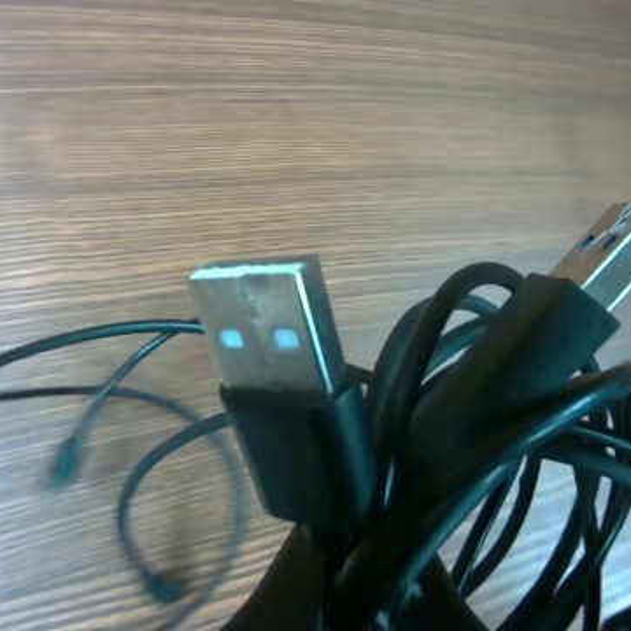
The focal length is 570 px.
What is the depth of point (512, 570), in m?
0.321
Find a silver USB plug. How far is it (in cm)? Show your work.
Position in the image: (263, 305)
Opposite edges: (251, 261), (284, 392)
Span in the image = √((284 − 251)² + (392 − 261)²) = 135 px
Physical span ≈ 1.8 cm
Distance from the camera = focal length × physical span ÷ span in the image = 570 × 1.8 ÷ 135 = 7.6 cm
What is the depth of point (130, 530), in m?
0.252
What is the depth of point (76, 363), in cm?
25.6
